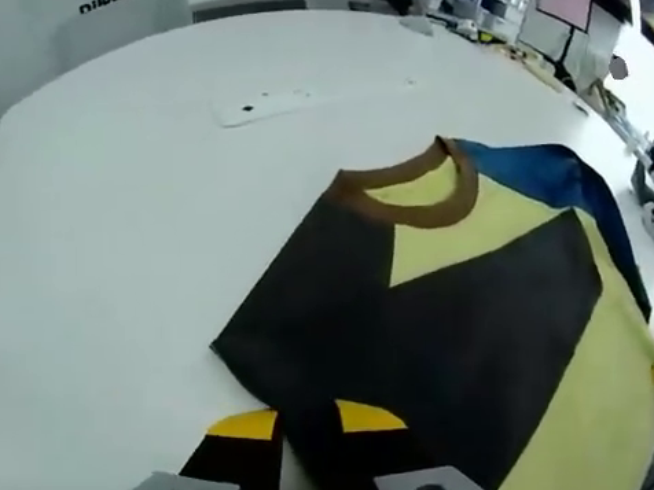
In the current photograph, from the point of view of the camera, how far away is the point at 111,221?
161 millimetres

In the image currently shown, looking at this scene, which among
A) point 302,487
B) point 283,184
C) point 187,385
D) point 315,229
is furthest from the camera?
point 283,184

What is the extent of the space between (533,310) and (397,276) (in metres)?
0.10

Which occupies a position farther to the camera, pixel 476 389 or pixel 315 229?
pixel 315 229

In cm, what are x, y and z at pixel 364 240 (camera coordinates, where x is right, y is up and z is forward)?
(2.2, 0.3, 16.6)

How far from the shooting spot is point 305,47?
391mm

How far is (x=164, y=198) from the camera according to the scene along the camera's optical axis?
17.7 centimetres

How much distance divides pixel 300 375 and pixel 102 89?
0.48 meters

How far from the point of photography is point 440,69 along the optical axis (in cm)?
42.2

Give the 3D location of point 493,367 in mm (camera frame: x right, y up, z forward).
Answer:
(88, -59, 122)

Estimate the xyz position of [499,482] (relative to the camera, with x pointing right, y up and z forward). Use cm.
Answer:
(9.0, -10.8, 8.6)

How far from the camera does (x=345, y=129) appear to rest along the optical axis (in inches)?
9.56

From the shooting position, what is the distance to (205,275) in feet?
0.48

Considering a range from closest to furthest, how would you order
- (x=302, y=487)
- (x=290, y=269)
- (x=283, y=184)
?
(x=302, y=487)
(x=290, y=269)
(x=283, y=184)

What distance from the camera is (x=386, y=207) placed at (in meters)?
0.19

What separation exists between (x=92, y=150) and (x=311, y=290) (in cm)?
25.9

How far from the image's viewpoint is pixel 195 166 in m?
0.20

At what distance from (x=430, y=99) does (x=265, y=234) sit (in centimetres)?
28.7

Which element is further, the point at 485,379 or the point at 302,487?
the point at 485,379

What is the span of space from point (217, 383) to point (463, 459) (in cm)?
12.1

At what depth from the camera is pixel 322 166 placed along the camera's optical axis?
20.9cm

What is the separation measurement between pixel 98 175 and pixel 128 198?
58 millimetres

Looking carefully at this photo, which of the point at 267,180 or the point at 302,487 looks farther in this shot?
the point at 267,180
